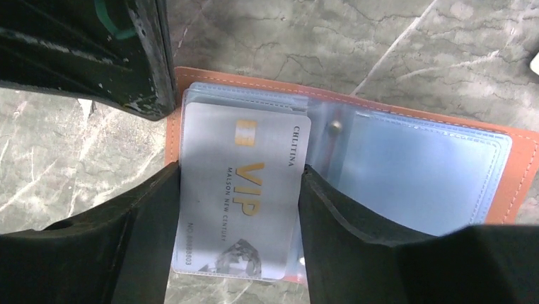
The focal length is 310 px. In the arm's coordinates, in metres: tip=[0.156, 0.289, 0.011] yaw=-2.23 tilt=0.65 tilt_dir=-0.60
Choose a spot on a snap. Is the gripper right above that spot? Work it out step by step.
Snap: at (332, 127)
Where the gripper would land: (239, 171)
Error right in the picture: about 0.044 m
Error up in the picture: about 0.021 m
Picture right, in the arm's axes = (cos(yaw), sin(yaw)) = (cos(-2.23), sin(-2.23)) = (-0.612, -0.790)
Picture up, in the arm's axes = (-sin(yaw), cos(yaw)) = (0.790, -0.612)
Move = error right * picture right + error up * picture up = 0.044 * (-0.612, -0.790) + 0.021 * (0.790, -0.612) = (-0.010, -0.048) m
Goal = tip + move = (0.156, 0.289) + (-0.010, -0.048) = (0.146, 0.241) m
Length of the move = sqrt((-0.010)^2 + (-0.048)^2) = 0.049 m
Lined up (within 0.02 m)? 0.049 >= 0.02, so no
